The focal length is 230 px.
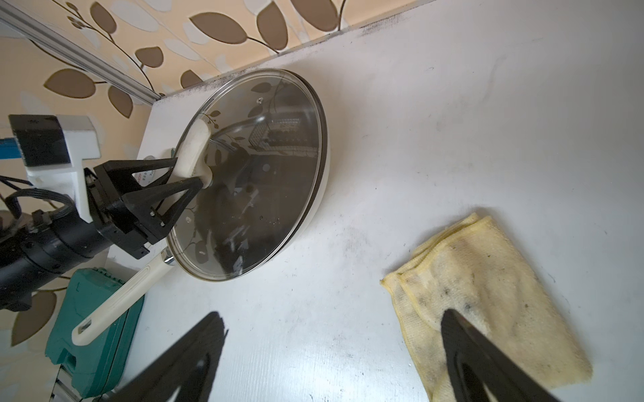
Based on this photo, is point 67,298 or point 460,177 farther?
point 67,298

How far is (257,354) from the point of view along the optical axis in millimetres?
349

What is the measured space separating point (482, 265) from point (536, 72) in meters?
0.232

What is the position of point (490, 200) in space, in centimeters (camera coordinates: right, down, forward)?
(19.3, 0.3, 26.4)

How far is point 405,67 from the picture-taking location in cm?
35.4

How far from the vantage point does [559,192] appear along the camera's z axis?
9.40 inches

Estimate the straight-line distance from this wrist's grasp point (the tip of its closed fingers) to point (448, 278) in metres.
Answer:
0.203

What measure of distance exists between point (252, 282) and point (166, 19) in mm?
509

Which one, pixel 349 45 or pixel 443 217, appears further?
pixel 349 45

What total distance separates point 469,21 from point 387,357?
0.443 metres

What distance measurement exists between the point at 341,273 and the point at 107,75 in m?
0.829

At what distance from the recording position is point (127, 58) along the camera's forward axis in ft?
1.832

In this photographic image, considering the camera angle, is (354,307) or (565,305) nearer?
(565,305)

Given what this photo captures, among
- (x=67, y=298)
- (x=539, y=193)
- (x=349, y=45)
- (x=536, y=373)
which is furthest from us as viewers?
(x=67, y=298)

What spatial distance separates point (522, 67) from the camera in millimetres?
283

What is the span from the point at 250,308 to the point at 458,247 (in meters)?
0.322

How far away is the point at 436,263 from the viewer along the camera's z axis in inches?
10.03

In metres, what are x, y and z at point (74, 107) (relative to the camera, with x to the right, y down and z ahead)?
(-0.708, -0.237, 0.634)

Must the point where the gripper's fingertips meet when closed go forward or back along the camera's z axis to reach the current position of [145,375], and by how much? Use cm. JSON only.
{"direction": "back", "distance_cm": 2.9}

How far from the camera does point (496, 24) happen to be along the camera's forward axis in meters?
0.309

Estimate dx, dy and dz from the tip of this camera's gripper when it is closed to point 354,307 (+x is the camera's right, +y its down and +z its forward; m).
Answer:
(0.038, 0.087, 0.207)

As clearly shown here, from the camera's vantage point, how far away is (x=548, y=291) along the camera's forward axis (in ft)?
0.739

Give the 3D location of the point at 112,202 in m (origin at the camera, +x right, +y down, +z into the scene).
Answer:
(-0.240, 0.005, 0.253)

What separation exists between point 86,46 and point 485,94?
0.850 meters

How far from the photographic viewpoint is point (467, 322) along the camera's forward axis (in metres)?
0.089

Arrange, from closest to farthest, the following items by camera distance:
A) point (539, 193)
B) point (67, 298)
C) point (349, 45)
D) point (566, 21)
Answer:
point (539, 193), point (566, 21), point (349, 45), point (67, 298)

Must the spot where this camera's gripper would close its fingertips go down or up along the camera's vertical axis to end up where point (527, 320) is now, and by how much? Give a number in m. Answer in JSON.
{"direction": "down", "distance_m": 0.062}
